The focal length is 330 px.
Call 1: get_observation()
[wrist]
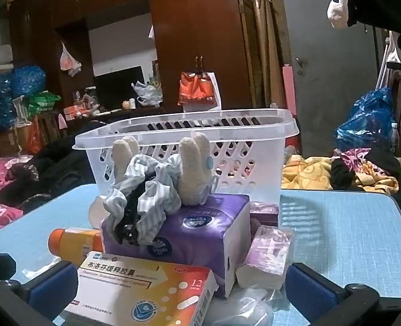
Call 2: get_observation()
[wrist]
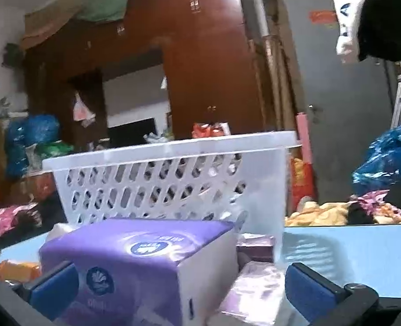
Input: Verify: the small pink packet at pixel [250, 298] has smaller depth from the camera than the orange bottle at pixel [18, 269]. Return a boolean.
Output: true
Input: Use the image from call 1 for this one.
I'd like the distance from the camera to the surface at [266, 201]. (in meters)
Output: I'd say 0.384 m.
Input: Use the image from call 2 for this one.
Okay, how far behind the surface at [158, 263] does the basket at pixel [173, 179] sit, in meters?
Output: 0.130 m, approximately.
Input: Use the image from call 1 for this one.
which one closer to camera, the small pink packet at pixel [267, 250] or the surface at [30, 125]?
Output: It's the small pink packet at pixel [267, 250].
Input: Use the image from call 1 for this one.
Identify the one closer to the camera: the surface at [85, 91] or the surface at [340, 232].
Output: The surface at [340, 232] is closer.
